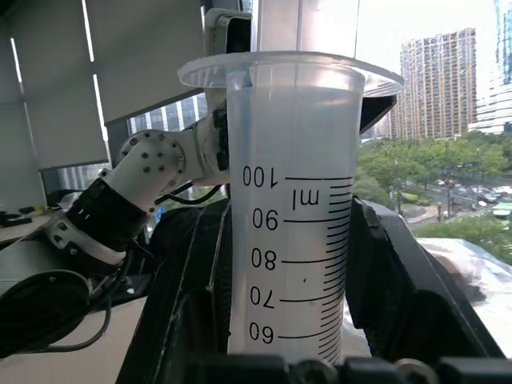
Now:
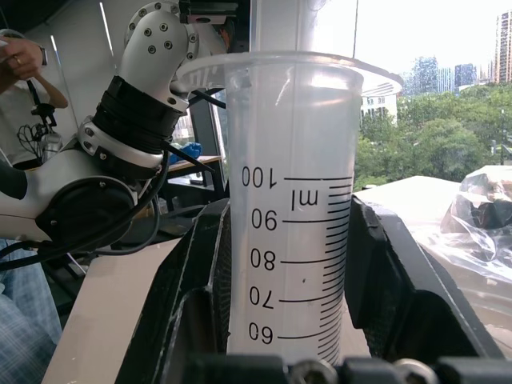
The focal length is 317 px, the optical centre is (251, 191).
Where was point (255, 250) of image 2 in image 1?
moved
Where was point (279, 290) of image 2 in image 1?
moved
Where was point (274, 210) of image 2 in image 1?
moved
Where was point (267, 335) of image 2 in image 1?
moved
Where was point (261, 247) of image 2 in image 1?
moved
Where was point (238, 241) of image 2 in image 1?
moved
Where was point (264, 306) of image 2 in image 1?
moved
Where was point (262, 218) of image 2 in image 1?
moved
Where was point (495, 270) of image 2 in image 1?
hidden
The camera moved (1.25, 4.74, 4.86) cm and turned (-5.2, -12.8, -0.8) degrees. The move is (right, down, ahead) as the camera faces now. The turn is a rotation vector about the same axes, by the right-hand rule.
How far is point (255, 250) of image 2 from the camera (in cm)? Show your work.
Match in image 1: it moved, so can't triangulate
Depth by eye ≈ 7.8 cm
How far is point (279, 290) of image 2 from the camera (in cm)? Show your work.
Match in image 1: it moved, so can't triangulate
Depth by eye ≈ 7.9 cm
